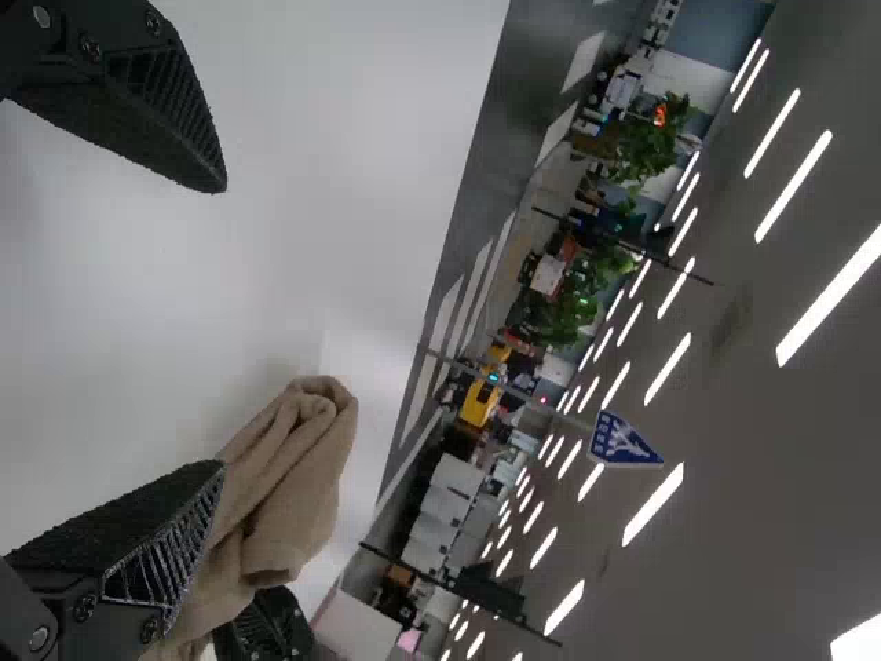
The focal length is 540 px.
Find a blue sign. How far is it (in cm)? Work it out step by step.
Location: (616, 444)
Edge pixels: (594, 434), (651, 449)
Apparent size = √((651 - 594)² + (449 - 434)²) = 59 px
Real size ≈ 40.9 cm
Depth = focal length × real size / apparent size = 540 × 40.9 / 59 = 374.3 cm
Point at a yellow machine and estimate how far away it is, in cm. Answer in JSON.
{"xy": [478, 416], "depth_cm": 775.8}
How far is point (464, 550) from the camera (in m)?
10.43
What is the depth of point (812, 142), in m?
5.72
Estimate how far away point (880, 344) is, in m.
3.09
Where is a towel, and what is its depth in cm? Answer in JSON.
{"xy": [285, 460], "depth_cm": 38.0}
